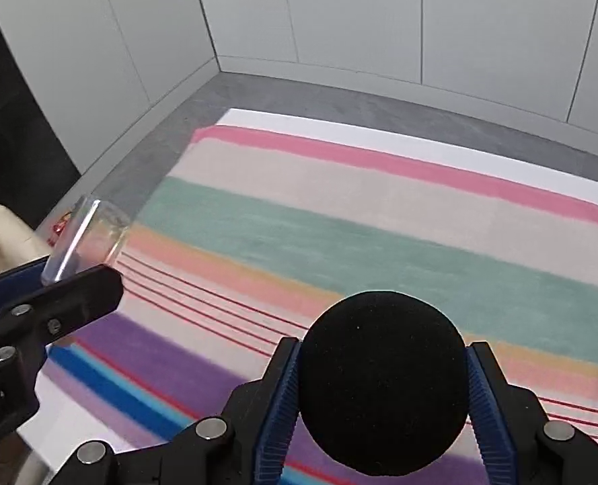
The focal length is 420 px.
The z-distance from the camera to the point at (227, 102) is 149 centimetres.
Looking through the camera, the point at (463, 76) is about 109 centimetres away.
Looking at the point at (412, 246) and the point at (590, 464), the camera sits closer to the point at (590, 464).
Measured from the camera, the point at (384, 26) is 111 centimetres away.
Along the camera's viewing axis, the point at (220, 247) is 45 centimetres out.
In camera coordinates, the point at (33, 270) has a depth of 15 centimetres.
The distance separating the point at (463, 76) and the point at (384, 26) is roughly 28 centimetres.
